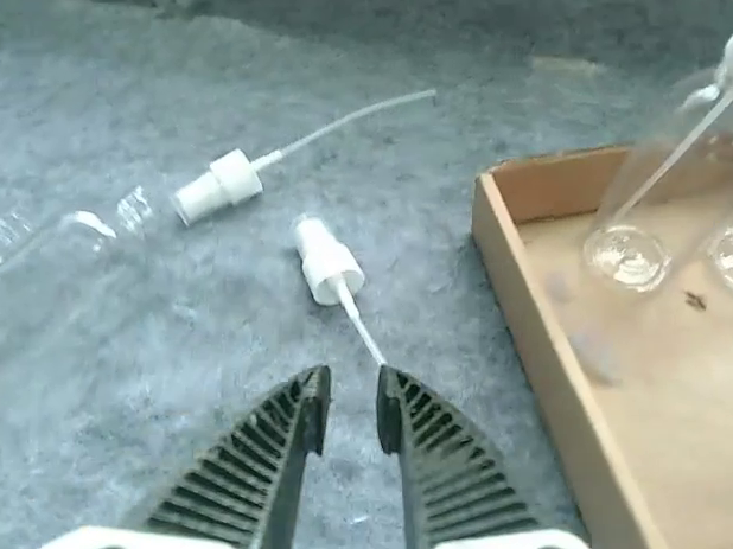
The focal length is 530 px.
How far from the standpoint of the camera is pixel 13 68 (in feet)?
1.121

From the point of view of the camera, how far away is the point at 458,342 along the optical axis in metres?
0.224

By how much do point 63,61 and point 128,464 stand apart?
27.0cm

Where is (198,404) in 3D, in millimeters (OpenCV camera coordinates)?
(-66, 52, 213)

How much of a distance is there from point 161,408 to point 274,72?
0.212 metres

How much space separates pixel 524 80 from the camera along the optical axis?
316 mm

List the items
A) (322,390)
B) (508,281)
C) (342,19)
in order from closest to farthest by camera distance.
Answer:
(322,390) < (508,281) < (342,19)

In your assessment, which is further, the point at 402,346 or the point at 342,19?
the point at 342,19

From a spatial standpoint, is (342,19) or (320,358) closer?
(320,358)

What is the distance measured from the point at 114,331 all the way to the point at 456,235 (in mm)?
159

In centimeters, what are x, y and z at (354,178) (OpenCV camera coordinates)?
(-0.6, -5.0, 27.8)

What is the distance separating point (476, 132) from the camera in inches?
11.56

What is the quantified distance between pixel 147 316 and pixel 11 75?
8.46 inches

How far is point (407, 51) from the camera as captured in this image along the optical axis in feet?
1.102

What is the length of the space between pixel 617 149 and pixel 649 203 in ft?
0.139

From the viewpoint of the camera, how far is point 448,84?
316 millimetres

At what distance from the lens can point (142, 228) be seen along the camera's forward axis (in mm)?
265

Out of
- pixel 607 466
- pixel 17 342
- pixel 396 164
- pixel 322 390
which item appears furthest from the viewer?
pixel 396 164

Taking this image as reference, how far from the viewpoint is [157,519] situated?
0.074 meters

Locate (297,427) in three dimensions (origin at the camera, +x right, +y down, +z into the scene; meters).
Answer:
(-0.013, 0.029, 0.101)

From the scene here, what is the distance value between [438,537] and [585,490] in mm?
114

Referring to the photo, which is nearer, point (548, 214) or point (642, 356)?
point (642, 356)

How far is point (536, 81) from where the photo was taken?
0.315 m
